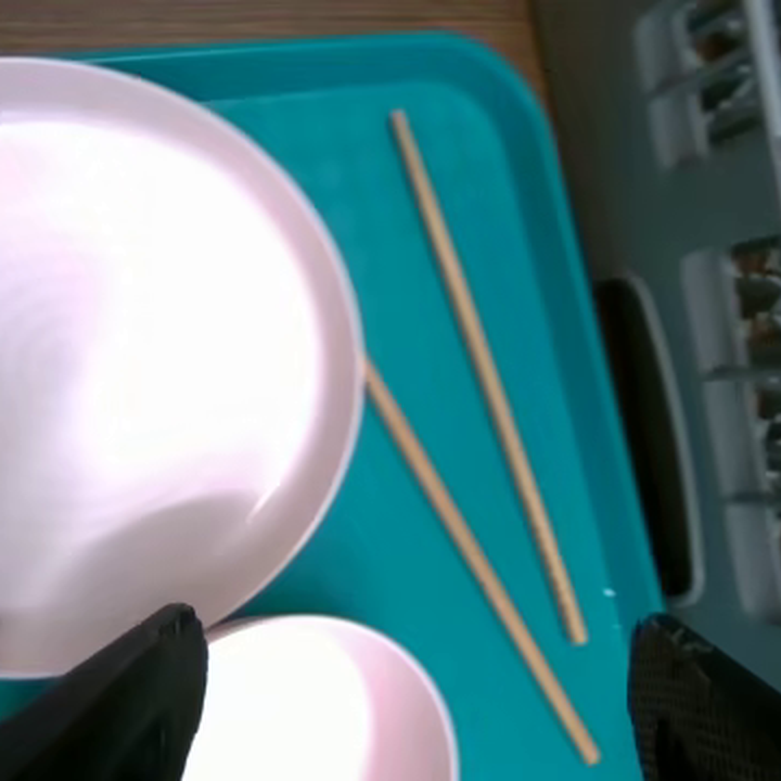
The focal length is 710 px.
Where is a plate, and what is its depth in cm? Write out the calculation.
Pixel: (44, 322)
Endpoints: (43, 61), (43, 673)
Span in pixels = 673 - 61 = 612 px
Actual span: about 18.6 cm
Distance from the camera = focal length * actual span / span in pixels = 710 * 18.6 / 612 = 21.6 cm
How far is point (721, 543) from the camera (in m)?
0.300
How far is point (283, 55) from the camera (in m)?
0.257
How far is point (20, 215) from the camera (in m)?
0.224
